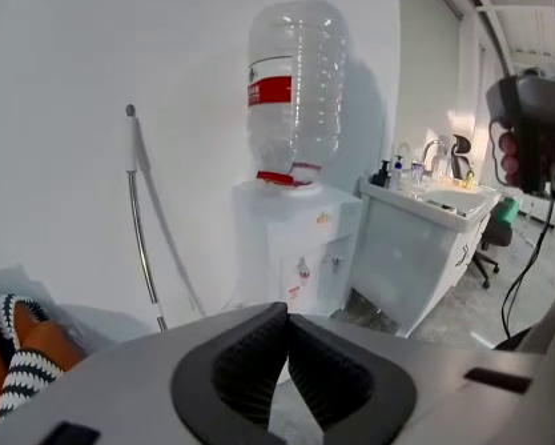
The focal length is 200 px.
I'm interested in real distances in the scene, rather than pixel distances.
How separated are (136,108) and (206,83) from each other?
20.0 centimetres

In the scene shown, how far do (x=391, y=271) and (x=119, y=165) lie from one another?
3.585ft

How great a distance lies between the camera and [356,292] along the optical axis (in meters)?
1.296

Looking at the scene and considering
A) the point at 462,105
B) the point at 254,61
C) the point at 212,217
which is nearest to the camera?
the point at 254,61

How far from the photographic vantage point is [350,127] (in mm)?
747

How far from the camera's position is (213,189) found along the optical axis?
0.605 metres

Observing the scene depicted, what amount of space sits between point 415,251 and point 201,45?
1010 millimetres

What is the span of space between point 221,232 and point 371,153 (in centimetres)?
75.3

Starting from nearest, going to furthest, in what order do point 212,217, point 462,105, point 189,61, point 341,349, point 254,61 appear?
point 341,349
point 254,61
point 189,61
point 212,217
point 462,105

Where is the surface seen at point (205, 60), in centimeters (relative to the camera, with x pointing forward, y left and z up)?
(44.4, 20.0, 43.9)

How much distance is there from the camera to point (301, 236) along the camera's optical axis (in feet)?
1.491

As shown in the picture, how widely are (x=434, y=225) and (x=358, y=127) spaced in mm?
501

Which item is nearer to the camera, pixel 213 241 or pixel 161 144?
pixel 161 144

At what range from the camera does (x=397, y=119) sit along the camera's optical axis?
42.46 inches

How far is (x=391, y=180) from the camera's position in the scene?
0.793 metres

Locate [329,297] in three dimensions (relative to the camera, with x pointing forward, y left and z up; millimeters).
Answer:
(676, -182, -268)

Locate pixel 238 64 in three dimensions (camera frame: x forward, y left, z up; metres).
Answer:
(0.484, 0.115, 0.452)

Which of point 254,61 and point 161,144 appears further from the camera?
point 161,144

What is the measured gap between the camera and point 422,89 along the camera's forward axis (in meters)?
1.109

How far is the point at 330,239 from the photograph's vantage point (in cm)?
51.0

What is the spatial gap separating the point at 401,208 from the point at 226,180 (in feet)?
2.215

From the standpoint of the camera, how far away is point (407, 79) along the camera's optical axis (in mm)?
996

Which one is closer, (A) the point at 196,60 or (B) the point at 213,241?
(A) the point at 196,60
